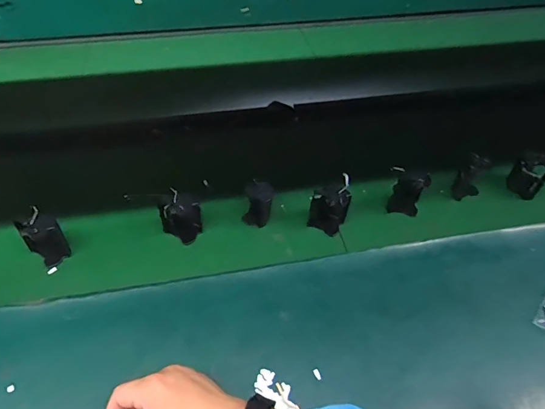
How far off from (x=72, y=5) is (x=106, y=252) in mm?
804

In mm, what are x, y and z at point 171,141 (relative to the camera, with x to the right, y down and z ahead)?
(-183, -114, 702)

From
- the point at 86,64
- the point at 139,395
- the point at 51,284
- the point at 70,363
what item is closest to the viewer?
the point at 139,395

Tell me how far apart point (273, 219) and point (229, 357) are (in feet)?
0.684

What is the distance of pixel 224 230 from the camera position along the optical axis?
0.566 metres

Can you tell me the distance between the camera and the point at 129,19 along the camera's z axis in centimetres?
99.4

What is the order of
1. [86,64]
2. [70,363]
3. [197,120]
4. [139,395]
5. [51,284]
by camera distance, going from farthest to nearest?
[86,64]
[197,120]
[51,284]
[70,363]
[139,395]

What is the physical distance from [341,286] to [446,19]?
28.85 inches

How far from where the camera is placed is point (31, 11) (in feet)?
3.195

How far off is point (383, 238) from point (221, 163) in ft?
1.022

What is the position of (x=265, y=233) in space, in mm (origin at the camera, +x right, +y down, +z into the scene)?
(-11, 43, 572)

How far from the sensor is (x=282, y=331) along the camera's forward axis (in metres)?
0.473

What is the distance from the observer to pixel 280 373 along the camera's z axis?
0.446 meters

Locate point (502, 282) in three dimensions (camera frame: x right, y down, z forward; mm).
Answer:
(294, 100, 515)

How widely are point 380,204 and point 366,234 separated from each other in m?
0.052

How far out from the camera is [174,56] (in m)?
0.940

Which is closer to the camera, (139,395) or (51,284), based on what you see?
(139,395)

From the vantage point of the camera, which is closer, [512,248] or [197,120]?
[512,248]

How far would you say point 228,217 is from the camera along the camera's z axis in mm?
583

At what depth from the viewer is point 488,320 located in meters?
0.494

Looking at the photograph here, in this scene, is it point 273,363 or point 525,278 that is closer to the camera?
point 273,363

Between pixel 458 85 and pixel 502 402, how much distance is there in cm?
64.3

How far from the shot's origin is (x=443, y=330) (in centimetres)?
49.5
